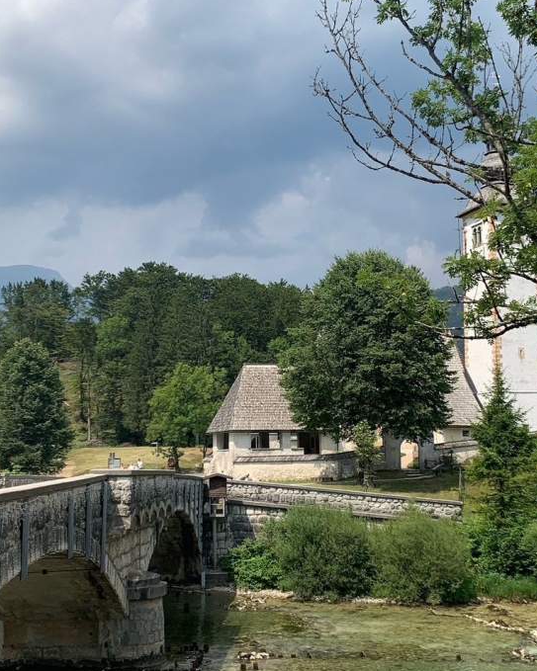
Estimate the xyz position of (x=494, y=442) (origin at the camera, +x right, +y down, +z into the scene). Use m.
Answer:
(8.97, 4.23, 29.19)

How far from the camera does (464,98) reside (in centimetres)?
904

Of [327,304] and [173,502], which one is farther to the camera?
[327,304]

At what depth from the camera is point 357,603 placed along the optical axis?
87.3ft

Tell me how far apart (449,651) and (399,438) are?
22.6 m

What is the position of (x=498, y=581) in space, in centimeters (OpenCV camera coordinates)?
(846, 904, 2680)

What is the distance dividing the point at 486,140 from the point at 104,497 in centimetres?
1160

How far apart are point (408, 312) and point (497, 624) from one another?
17306 millimetres

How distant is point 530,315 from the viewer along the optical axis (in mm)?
8708

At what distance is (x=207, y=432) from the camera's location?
5014cm

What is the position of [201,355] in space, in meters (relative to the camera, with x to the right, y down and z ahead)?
(-6.30, 1.89, 70.74)

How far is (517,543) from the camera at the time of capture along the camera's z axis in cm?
2714

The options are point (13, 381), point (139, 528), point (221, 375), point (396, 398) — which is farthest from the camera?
point (221, 375)

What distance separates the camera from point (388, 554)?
26765 millimetres

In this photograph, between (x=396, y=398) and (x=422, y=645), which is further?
(x=396, y=398)

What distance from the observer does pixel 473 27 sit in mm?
8904

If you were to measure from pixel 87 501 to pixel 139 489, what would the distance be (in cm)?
358

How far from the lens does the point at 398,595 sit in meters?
26.3

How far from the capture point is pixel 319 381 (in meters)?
40.2

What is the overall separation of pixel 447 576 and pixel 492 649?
5845 millimetres

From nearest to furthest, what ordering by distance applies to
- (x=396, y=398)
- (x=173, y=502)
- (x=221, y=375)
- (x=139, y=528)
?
(x=139, y=528) < (x=173, y=502) < (x=396, y=398) < (x=221, y=375)

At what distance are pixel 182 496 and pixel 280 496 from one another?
6.86m

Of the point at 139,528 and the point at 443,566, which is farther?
the point at 443,566
